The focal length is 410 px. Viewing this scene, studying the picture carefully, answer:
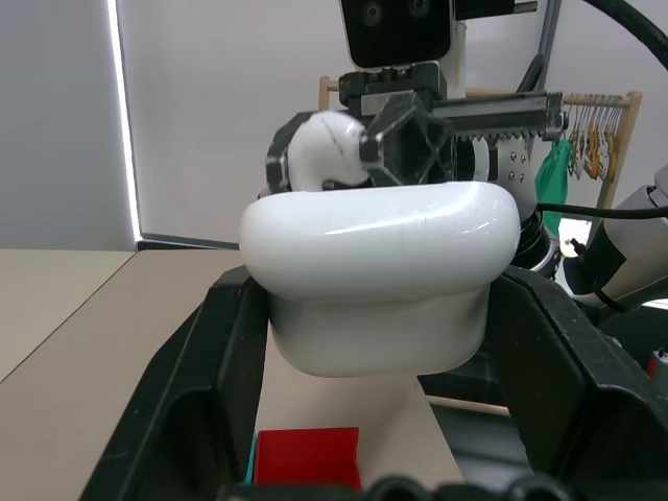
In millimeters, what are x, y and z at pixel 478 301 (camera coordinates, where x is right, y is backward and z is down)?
(31, -87, 10)

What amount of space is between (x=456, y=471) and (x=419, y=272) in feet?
0.873

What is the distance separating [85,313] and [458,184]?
0.521 m

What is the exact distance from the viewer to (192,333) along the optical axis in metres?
0.068

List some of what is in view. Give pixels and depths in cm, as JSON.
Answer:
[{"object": "case", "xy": [380, 273], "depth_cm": 7.5}]

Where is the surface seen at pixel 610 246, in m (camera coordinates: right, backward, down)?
(0.209, -0.307, -0.004)

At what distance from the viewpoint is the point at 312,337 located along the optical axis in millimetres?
91

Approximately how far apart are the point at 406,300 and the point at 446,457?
258 millimetres

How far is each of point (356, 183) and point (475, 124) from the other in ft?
0.181

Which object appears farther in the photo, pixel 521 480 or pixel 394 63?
pixel 394 63

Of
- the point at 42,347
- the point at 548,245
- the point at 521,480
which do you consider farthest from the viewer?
the point at 42,347

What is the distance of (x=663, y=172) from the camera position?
27.6cm

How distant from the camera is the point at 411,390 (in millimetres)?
360

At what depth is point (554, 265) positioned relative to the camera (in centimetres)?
29.5

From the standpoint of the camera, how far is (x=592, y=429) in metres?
0.062

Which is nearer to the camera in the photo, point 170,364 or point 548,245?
point 170,364

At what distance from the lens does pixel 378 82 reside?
151 mm

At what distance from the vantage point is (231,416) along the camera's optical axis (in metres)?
0.065
